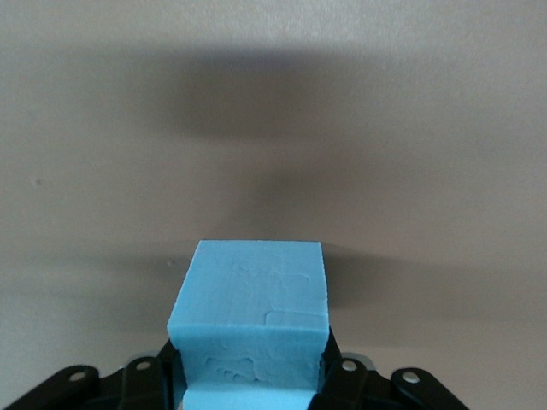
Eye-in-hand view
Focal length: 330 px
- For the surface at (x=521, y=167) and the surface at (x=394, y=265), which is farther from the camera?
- It's the surface at (x=394, y=265).
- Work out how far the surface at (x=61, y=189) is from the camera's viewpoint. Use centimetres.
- Approximately 16.0 centimetres.
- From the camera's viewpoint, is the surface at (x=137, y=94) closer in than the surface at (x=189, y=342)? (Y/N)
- N.
